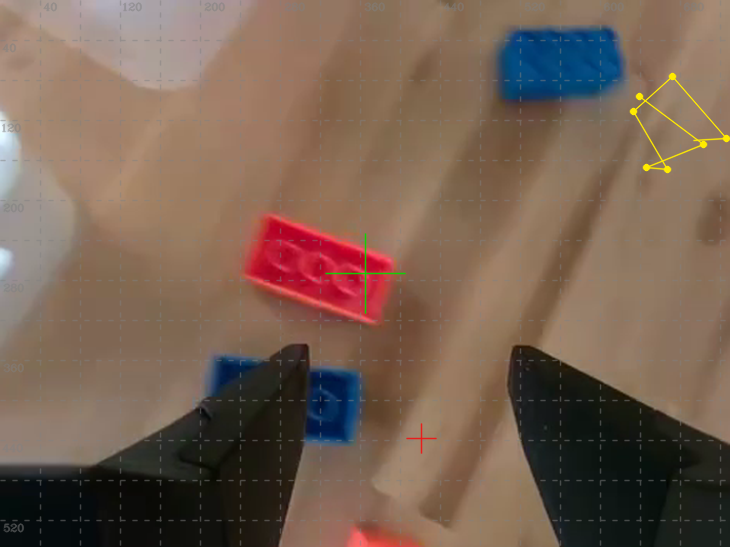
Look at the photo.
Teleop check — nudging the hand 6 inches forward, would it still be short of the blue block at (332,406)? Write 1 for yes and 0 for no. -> 0
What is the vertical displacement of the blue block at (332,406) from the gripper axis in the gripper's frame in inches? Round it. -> 3 inches down.
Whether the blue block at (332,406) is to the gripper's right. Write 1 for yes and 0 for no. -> 0
